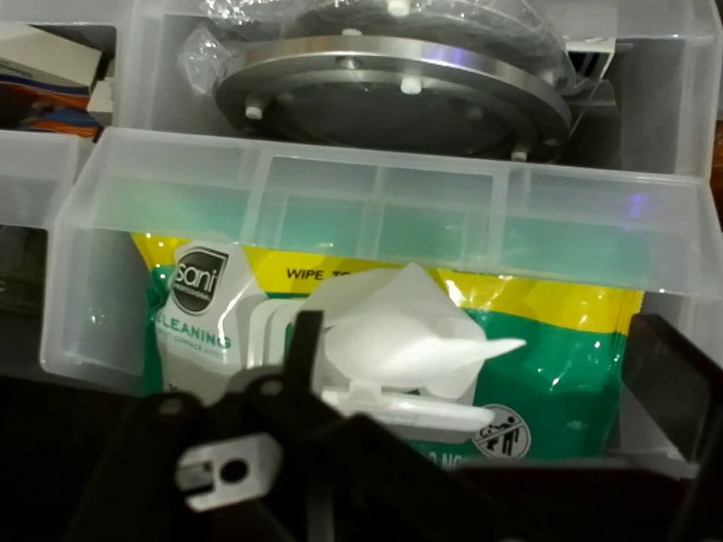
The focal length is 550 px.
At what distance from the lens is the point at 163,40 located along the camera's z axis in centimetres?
28.5

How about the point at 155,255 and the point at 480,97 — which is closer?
the point at 480,97

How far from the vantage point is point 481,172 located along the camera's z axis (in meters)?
0.230

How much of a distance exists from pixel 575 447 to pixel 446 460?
6.1 cm

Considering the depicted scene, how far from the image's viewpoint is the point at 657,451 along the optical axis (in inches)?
8.84

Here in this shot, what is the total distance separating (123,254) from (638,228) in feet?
0.768

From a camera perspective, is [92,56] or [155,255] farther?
[92,56]

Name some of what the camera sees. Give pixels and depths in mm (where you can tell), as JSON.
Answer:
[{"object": "raised white lid", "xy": [411, 412], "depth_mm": 230}, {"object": "metal ring", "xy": [388, 53]}, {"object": "white wipe", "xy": [404, 324], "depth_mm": 214}, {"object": "translucent plastic bin", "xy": [381, 199], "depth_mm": 233}]

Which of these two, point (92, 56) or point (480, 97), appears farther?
point (92, 56)

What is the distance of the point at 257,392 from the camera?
4.39 inches

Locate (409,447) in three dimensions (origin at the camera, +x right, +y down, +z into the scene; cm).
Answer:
(0.8, 2.9, 8.9)

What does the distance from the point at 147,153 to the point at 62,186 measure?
0.162ft

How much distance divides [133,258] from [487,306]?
177mm

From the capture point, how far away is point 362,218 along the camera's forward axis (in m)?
0.232

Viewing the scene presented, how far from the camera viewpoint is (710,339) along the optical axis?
7.93 inches

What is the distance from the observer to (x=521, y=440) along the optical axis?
0.851 feet

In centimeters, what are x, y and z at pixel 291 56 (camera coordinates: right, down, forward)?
(-3.0, -9.3, 24.1)

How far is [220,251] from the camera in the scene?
0.866 feet
